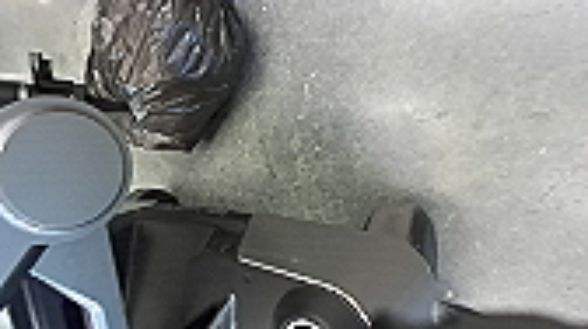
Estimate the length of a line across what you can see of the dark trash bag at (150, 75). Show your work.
True span ≈ 24.4 cm
Edge pixels: (89, 75), (239, 75)
Span in the image = 239 - 89 = 150 px
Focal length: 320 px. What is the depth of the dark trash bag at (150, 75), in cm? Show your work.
Distance from the camera = focal length * true span / span in the image = 320 * 24.4 / 150 = 52.1 cm
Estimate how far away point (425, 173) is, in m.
0.464
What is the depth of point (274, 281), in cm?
29.6
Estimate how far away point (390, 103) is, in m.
0.483
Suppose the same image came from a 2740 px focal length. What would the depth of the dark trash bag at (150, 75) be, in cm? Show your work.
Distance from the camera = focal length * true span / span in the image = 2740 * 24.4 / 150 = 445.7 cm
